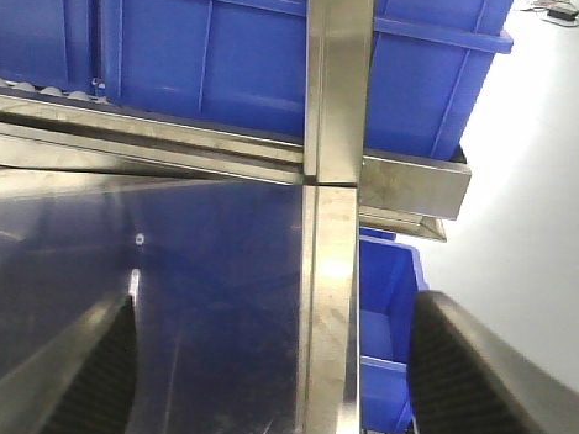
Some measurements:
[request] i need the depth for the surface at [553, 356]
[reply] 65.9 inches
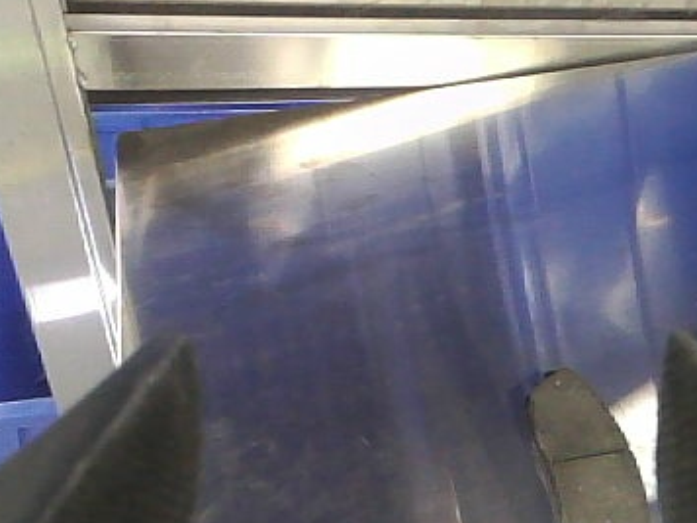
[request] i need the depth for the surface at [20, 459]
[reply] 3.6 inches
